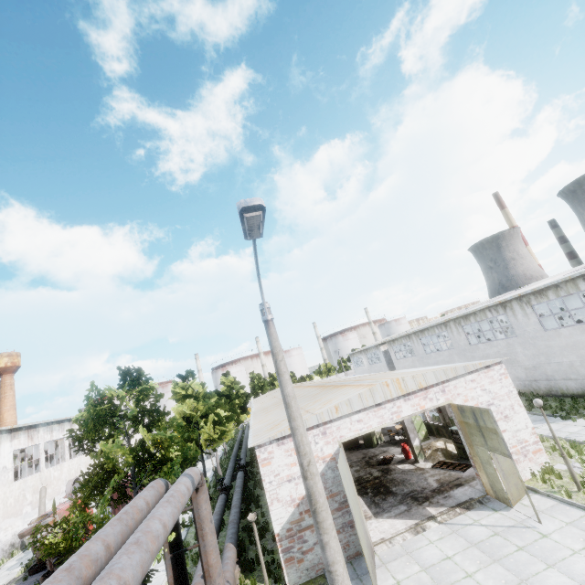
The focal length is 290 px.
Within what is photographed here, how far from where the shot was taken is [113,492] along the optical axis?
9586 millimetres

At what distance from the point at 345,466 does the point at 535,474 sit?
8.62 m

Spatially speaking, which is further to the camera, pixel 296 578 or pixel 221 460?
pixel 221 460

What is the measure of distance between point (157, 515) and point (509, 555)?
10.9 meters

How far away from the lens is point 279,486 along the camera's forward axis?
1169 cm

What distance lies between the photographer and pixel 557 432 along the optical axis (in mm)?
16547

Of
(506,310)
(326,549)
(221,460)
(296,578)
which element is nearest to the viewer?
(326,549)

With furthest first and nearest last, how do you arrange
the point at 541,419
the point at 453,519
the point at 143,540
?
1. the point at 541,419
2. the point at 453,519
3. the point at 143,540

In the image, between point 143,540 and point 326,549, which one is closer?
point 143,540

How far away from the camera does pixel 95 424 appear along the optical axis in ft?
34.9

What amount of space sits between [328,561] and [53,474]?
38013 mm

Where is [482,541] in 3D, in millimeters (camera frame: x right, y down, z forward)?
(6611, 8682, 10195)

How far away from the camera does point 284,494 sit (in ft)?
38.1

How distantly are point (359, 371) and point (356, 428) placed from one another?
5044 cm

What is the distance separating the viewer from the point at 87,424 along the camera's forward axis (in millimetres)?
9641

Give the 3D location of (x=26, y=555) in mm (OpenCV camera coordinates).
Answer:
(-20908, 20692, 23031)

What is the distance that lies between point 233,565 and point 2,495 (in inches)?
1023

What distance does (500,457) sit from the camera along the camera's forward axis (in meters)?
11.9

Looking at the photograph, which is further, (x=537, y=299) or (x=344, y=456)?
(x=537, y=299)

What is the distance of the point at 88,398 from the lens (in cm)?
991

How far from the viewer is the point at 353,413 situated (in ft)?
42.3

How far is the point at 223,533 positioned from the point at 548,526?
15438 mm

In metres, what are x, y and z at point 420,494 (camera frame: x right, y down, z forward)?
(6.23, 9.82, 14.19)
